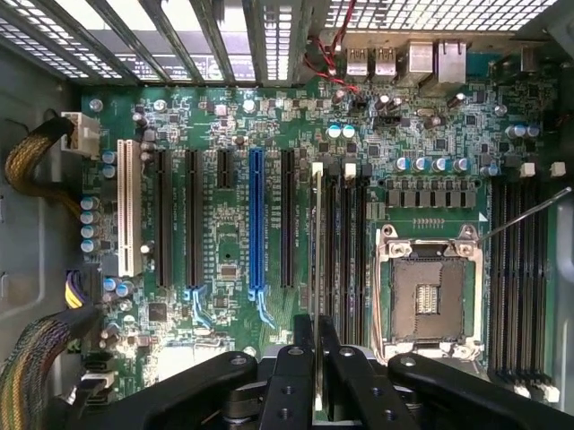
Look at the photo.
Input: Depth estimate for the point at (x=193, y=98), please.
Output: Around 0.233 metres.
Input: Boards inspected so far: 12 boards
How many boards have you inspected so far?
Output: 12 boards
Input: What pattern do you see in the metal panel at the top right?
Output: A grid of small holes
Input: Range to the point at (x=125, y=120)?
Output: The camera is 0.232 metres from the point at (x=125, y=120).
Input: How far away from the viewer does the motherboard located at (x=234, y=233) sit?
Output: The depth is 0.237 metres.
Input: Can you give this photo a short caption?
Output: Gripper over an open computer case
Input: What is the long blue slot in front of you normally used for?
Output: Plugging in an expansion card
